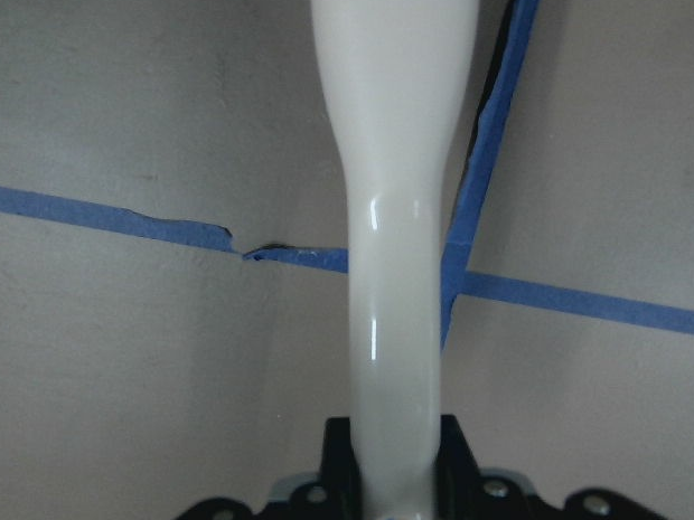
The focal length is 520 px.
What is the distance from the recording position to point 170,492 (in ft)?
0.796

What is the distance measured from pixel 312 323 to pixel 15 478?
0.167 m

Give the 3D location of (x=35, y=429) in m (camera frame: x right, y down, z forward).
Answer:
(-0.140, 0.076, 0.232)

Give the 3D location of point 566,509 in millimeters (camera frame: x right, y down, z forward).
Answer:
(46, 52, 107)

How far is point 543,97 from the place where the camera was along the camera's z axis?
0.560 feet

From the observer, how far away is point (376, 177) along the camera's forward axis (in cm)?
11.8

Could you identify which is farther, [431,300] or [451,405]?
[451,405]

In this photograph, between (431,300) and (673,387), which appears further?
(673,387)

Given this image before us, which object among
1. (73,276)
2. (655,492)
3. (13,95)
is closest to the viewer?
(13,95)

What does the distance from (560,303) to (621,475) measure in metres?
0.093

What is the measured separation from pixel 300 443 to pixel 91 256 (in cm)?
11.7

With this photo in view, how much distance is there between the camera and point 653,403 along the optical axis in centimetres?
21.3

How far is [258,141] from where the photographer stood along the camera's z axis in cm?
18.1

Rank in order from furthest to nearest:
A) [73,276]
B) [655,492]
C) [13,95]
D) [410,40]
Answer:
1. [655,492]
2. [73,276]
3. [13,95]
4. [410,40]

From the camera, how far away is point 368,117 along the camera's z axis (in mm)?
116

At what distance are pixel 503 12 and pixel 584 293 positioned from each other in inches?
4.14

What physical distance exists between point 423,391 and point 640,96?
0.125 m

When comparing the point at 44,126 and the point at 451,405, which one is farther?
the point at 451,405

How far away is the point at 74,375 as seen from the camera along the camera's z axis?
22.1cm

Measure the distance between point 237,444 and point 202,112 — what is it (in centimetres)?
14.3

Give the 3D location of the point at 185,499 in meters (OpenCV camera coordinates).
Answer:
(-0.076, 0.113, 0.244)

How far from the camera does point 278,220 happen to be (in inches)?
7.54

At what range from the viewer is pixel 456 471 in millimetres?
125
